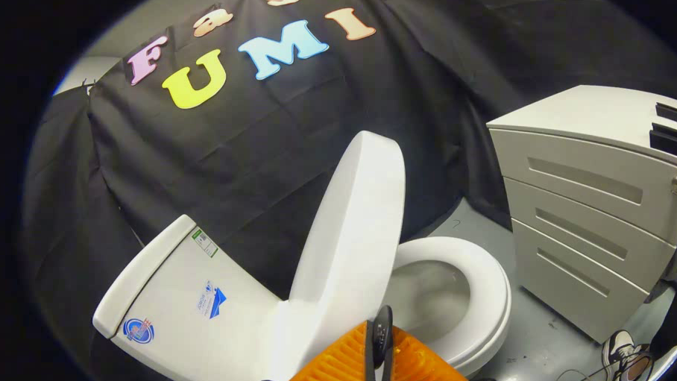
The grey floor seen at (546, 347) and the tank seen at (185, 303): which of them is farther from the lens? the grey floor
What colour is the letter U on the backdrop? Yellow
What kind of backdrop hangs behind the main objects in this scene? A dark, black cloth or sheet hangs behind them.
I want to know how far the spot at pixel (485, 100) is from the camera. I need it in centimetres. 82.5 cm
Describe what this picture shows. A wide-angle view shows a white toilet with its lid raised next to a pale set of drawers, in front of a dark curtain decorated with colourful letters, with an orange gripper at the bottom edge.
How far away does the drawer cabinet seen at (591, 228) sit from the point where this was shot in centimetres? 21.4 cm
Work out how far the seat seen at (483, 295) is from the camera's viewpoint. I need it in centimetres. 25.7 cm
